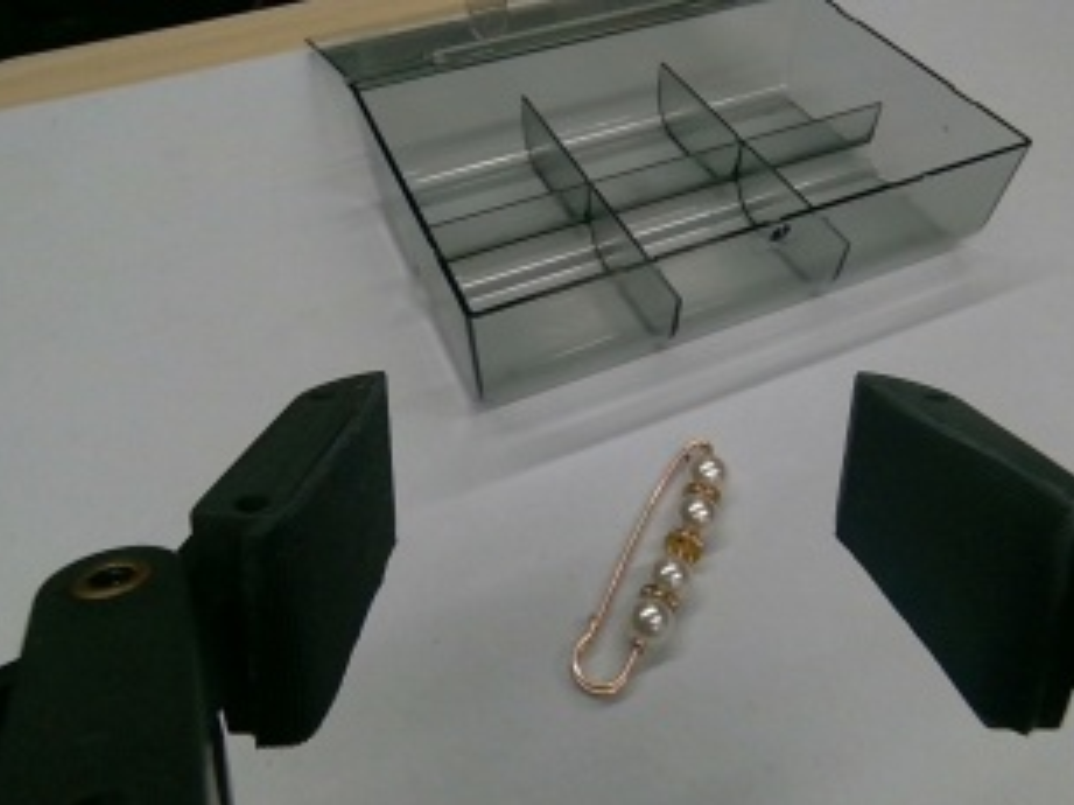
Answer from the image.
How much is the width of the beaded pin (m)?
0.02 metres.
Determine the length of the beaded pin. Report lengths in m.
0.07 metres.
